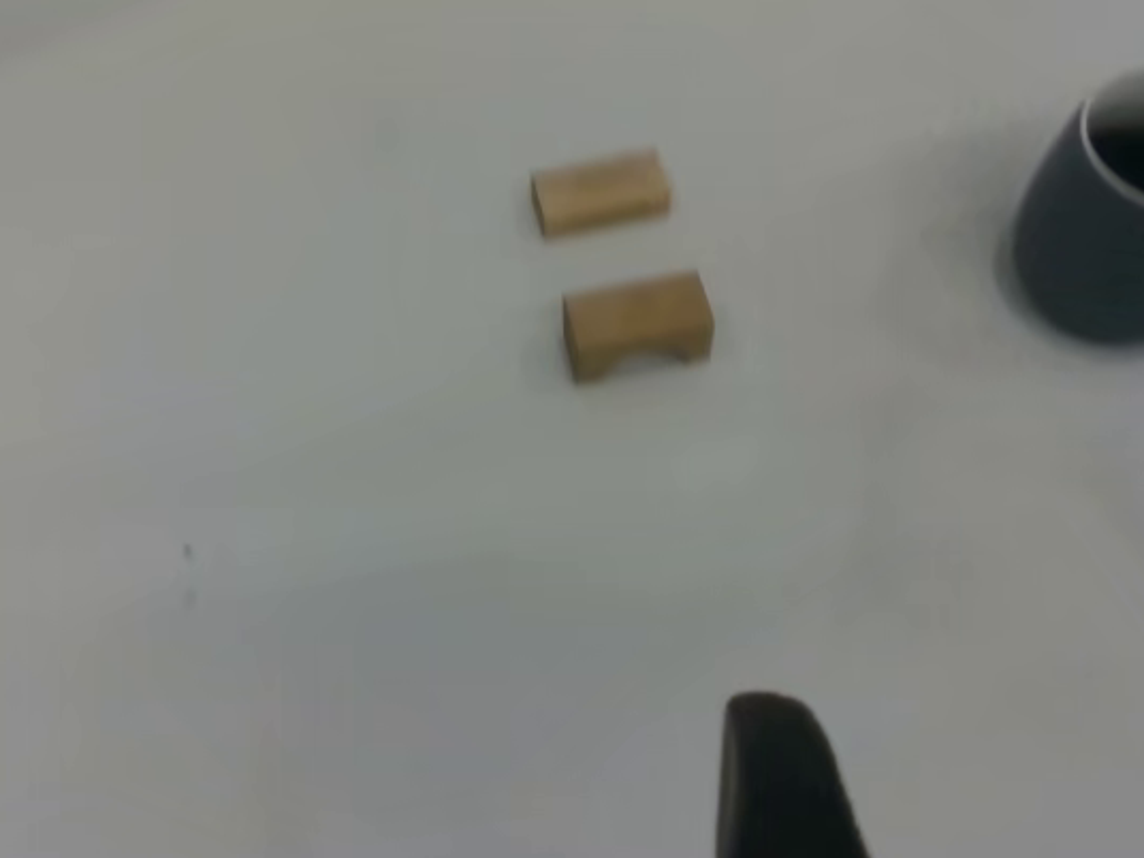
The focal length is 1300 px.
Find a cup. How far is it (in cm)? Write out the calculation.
Pixel: (1108, 237)
Edge pixels: (1102, 90), (1102, 344)
Span in pixels = 344 - 90 = 254 px
Physical span ≈ 10.7 cm
Depth = focal length · physical span / span in pixels = 1300 · 10.7 / 254 = 54.8 cm
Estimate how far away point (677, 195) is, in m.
0.624
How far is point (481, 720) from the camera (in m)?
0.503
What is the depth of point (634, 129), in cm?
64.5
